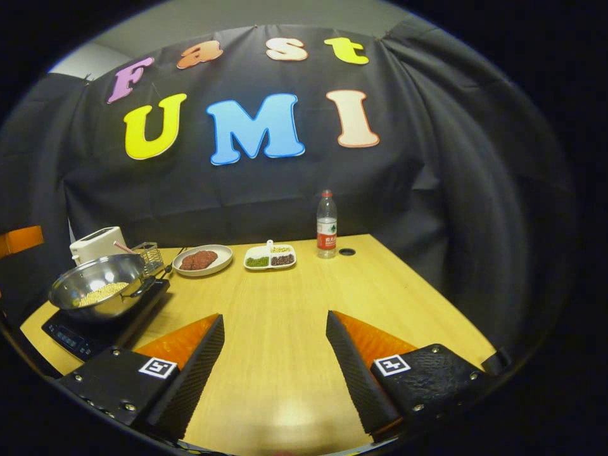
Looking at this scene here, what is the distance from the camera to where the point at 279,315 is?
37.4 cm

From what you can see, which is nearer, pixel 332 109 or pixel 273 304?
pixel 273 304

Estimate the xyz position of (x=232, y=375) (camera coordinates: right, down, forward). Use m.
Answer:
(-0.096, 0.255, 0.218)

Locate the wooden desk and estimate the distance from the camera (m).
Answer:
(373, 291), 0.434 m

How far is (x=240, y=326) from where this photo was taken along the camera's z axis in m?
0.338

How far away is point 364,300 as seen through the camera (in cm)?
40.5

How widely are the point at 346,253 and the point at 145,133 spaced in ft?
3.124

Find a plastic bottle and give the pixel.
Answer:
(327, 225)

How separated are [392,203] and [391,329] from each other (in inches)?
23.31

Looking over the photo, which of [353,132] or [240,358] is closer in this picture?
[240,358]

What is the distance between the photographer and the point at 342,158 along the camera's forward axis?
703 millimetres

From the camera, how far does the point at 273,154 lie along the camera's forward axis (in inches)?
26.54

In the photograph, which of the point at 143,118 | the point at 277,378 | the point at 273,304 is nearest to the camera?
the point at 277,378

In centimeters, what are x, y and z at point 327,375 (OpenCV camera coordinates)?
(4.5, 24.3, 22.3)

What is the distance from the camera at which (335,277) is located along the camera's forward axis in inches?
20.05

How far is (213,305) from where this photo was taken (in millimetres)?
399

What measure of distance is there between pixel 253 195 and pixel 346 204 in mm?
349

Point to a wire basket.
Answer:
(149, 256)

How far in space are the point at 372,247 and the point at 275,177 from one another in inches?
17.33

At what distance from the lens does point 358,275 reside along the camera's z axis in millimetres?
509
